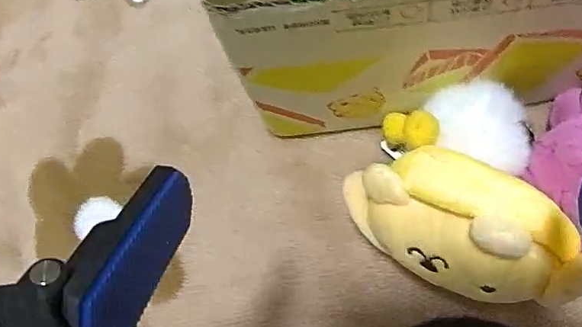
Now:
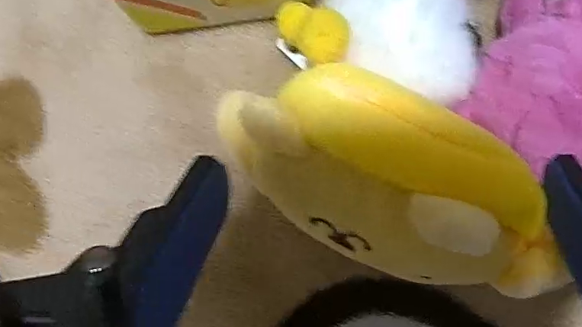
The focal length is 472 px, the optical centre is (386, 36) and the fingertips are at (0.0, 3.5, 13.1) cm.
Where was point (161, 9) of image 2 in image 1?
[294, 119]
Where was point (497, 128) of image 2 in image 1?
[547, 192]
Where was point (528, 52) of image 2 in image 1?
[566, 136]
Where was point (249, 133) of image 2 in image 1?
[367, 190]
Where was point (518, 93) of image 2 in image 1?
[560, 165]
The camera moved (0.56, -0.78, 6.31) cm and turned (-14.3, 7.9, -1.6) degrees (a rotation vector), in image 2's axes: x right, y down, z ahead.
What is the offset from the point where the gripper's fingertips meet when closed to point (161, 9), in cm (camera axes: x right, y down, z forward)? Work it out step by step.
In image 1: (294, 119)
Lens distortion: too large to triangulate
Depth ≈ 15.8 cm
Right of the camera ≈ -8.2 cm
Down from the camera ≈ -1.0 cm
Offset = (right, down, depth) - fingertips = (-8.2, -1.0, 15.8) - (0.0, 3.5, 13.1) = (-8.2, -4.5, 2.7) cm
Would closing now pinch that exact spot? no
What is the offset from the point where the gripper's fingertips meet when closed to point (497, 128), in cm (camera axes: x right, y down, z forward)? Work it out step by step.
In image 1: (547, 192)
Lens distortion: too large to triangulate
Depth ≈ 14.0 cm
Right of the camera = (x - centre x) * depth / focal length = (497 - 386) * 14.0 / 472 = 3.3 cm
Down from the camera = (y - centre y) * depth / focal length = (128 - 36) * 14.0 / 472 = 2.7 cm
Offset = (right, down, depth) - fingertips = (3.3, 2.7, 14.0) - (0.0, 3.5, 13.1) = (3.3, -0.8, 0.9) cm
Would closing now pinch that exact spot? maybe
